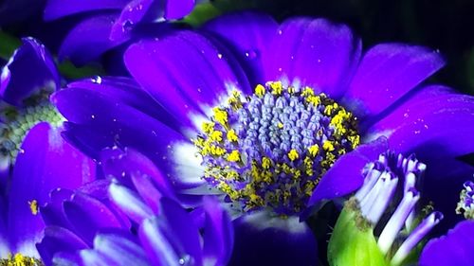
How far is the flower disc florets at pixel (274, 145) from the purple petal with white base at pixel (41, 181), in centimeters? Just about 1.9 centimeters.
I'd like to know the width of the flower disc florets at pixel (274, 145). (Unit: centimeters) Approximately 1.3 centimeters.
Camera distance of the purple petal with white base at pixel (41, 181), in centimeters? Maybe 13.1 centimeters.
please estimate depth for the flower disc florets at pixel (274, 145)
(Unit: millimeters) Somewhere near 131 millimeters.
